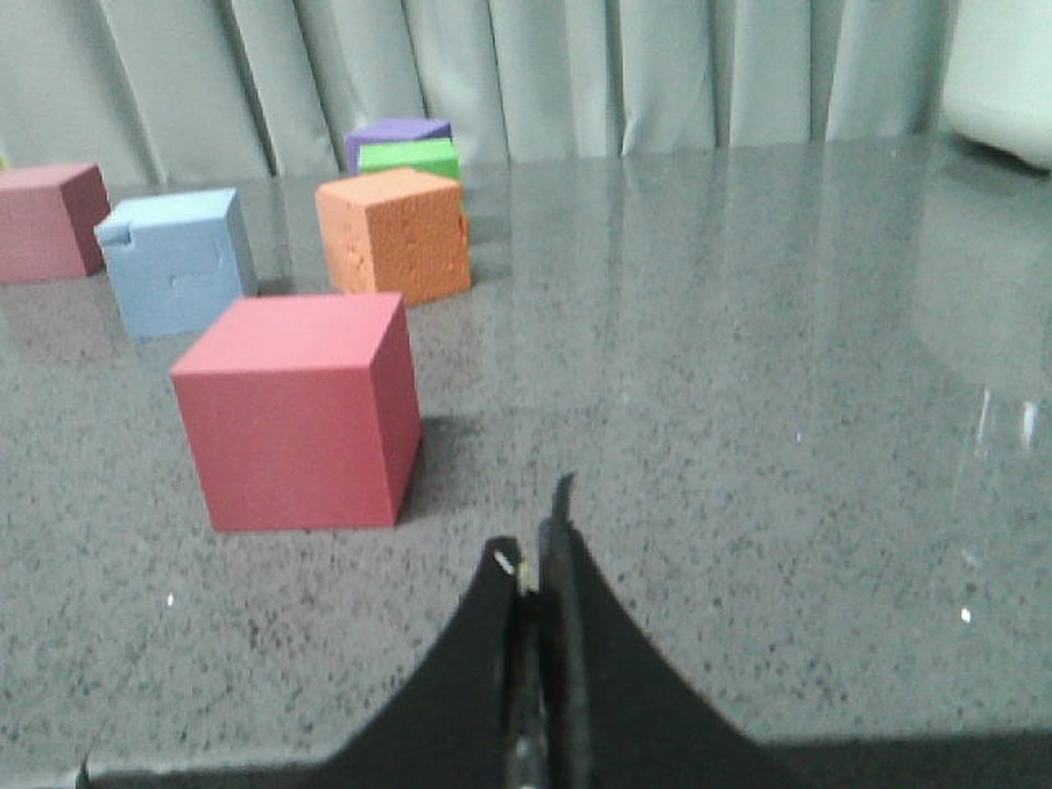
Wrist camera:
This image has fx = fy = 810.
(1) Is the smooth block near (298, 390) thinner than 0.05 meters in width?
Solution: no
(2) Getting the pink cube near (53, 206) to the smooth block near (298, 390) means moving it which way on screen, right or left?
Solution: right
(3) On the screen, to get to the smooth block near (298, 390), which vertical direction does the purple cube near (392, 130) need to take?
Solution: down
(4) I'm trying to figure out the layout here. Is the pink cube near (53, 206) on the left or the right of the purple cube near (392, 130) in the photo?
Solution: left
